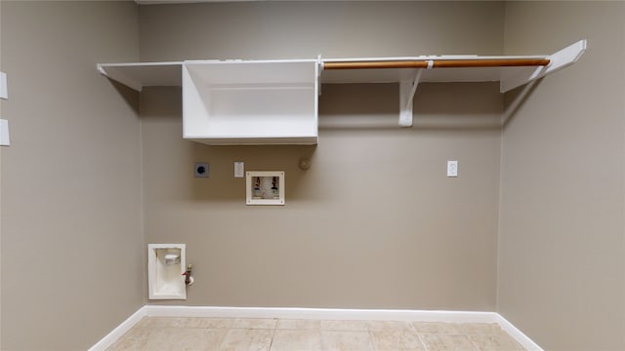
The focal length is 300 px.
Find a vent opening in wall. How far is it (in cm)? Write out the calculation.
Location: (166, 271)
Endpoints: (165, 244), (167, 298)
Apparent span = sqrt((167 - 165)^2 + (298 - 244)^2) = 54 px
Real span: about 38.0 cm
Depth = focal length * real span / apparent span = 300 * 38.0 / 54 = 211.1 cm
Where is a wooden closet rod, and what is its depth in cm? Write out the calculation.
Location: (438, 62)
Endpoints: (323, 66), (548, 60)
Apparent span = sqrt((548 - 323)^2 + (66 - 60)^2) = 225 px
Real span: about 121.6 cm
Depth = focal length * real span / apparent span = 300 * 121.6 / 225 = 162.1 cm
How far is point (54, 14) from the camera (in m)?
1.446
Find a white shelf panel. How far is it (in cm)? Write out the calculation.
Location: (297, 87)
Endpoints: (105, 75), (582, 52)
Apparent span = sqrt((582 - 105)^2 + (75 - 52)^2) = 478 px
Real span: about 292.7 cm
Depth = focal length * real span / apparent span = 300 * 292.7 / 478 = 183.7 cm
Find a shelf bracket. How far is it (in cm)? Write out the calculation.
Location: (407, 97)
Endpoints: (402, 126), (417, 69)
Apparent span = sqrt((417 - 402)^2 + (126 - 69)^2) = 59 px
Real span: about 37.5 cm
Depth = focal length * real span / apparent span = 300 * 37.5 / 59 = 190.7 cm
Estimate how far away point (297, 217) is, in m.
2.001
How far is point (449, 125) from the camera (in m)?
1.943
